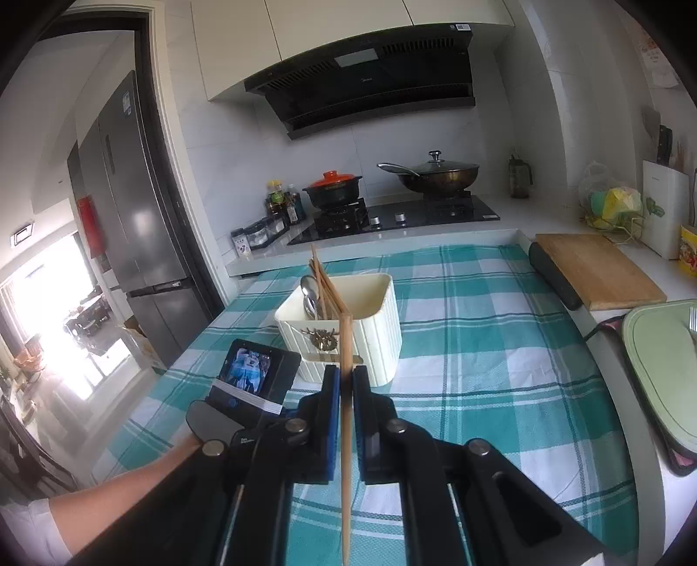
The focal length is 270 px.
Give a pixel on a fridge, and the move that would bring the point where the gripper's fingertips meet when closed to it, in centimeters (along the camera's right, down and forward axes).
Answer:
(134,204), offset (-94.4, -47.4, 74.3)

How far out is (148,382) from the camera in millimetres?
1842

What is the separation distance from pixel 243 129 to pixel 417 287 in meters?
1.134

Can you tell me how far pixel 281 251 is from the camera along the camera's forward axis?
91.5 centimetres

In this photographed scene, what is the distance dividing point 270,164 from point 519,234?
1231 mm

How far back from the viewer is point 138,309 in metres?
1.310

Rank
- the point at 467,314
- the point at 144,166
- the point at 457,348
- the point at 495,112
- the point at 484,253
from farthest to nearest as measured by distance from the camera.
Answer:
the point at 495,112
the point at 144,166
the point at 484,253
the point at 467,314
the point at 457,348

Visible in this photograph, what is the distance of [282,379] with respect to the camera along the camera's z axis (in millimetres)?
238

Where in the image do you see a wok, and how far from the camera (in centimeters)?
[436, 174], 76.3 centimeters

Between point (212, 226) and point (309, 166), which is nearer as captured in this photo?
point (212, 226)

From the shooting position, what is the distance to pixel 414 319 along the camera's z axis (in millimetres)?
494

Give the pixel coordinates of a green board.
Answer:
(661, 361)

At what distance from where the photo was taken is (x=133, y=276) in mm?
1148

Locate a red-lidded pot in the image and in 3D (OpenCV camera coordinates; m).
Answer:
(333,189), at (-0.041, -0.423, 0.948)

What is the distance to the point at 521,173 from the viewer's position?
2.799 ft

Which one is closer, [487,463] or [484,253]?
[487,463]

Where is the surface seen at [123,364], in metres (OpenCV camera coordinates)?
(-2.234, 0.636, 1.976)

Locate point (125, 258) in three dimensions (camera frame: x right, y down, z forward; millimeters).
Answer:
(-1209, -238, 1098)

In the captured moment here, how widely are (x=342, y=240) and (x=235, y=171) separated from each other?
2.072ft

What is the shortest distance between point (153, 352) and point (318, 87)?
6.455 feet

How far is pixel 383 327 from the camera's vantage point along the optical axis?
339 millimetres

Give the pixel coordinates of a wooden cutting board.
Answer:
(596, 269)
